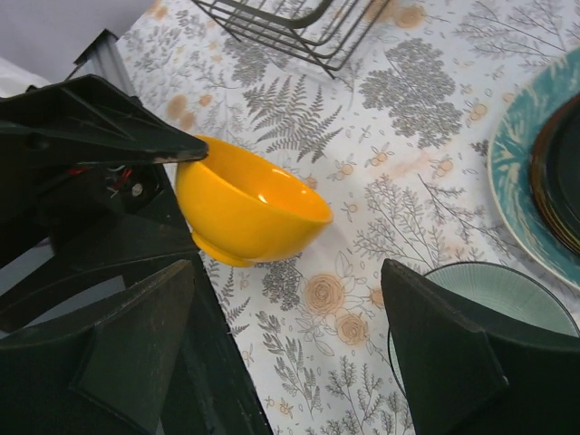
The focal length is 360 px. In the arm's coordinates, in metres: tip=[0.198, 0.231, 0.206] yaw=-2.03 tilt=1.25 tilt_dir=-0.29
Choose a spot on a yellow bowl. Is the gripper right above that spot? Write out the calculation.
Yellow bowl: pixel (250, 212)
Where the gripper would land: (385, 308)
Gap right in the image ≈ -0.031 m
Gap up in the image ≈ 0.035 m
Image right, in the arm's axes = (cos(yaw), sin(yaw)) = (cos(-2.03), sin(-2.03)) = (-0.443, -0.896)
Image up, in the arm's axes = (-sin(yaw), cos(yaw)) = (0.896, -0.443)
Move = gap right × image right + gap up × image up = -0.031 × (-0.443, -0.896) + 0.035 × (0.896, -0.443) = (0.045, 0.012) m
New position = tip + move = (0.198, 0.231) + (0.045, 0.012) = (0.243, 0.243) m
Distance to move = √(0.045² + 0.012²) = 0.047 m
Lined up (within 0.02 m)? 0.047 ≥ 0.02, so no
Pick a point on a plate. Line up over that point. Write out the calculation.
Plate: pixel (494, 285)
Where the gripper would land: (385, 308)
Gap right in the image ≈ 0.084 m
Gap up in the image ≈ 0.008 m
Image right, in the arm's axes = (cos(yaw), sin(yaw)) = (cos(-2.03), sin(-2.03)) = (-0.443, -0.896)
Image up, in the arm's axes = (-sin(yaw), cos(yaw)) = (0.896, -0.443)
Move = gap right × image right + gap up × image up = 0.084 × (-0.443, -0.896) + 0.008 × (0.896, -0.443) = (-0.030, -0.079) m
New position = tip + move = (0.198, 0.231) + (-0.030, -0.079) = (0.168, 0.152) m
Distance to move = √((-0.030)² + (-0.079)²) = 0.085 m
Already lined up (within 0.02 m)? 0.085 ≥ 0.02, so no
